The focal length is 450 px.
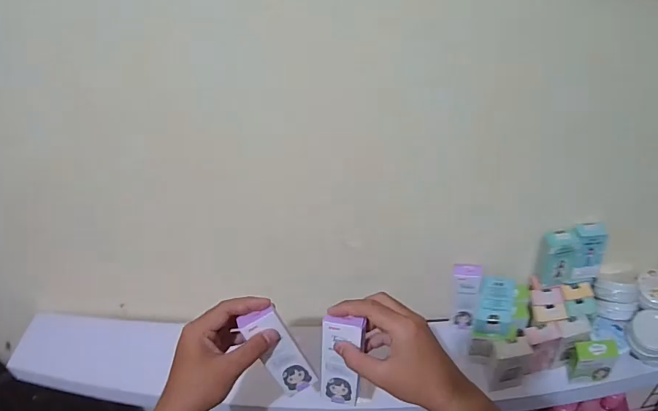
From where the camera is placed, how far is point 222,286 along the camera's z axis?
686 millimetres

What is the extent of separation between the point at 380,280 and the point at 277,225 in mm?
173

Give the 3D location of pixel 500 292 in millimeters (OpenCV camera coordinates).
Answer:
(239, 123, 587)

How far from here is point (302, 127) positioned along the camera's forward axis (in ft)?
1.930

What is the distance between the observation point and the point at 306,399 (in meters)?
0.587

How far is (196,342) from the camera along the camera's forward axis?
1.349 ft

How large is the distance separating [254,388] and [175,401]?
29.9cm

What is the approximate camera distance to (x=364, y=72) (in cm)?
53.8

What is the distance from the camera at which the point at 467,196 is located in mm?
616

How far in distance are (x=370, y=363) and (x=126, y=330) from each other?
52.8cm

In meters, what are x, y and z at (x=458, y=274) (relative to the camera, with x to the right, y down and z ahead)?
(0.179, 0.096, 0.600)

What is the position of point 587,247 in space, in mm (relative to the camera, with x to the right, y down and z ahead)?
(362, 62, 553)

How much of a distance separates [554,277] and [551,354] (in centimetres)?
10.9

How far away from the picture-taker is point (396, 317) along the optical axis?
0.412 m

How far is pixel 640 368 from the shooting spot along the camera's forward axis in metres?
0.518

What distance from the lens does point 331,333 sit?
0.449 m
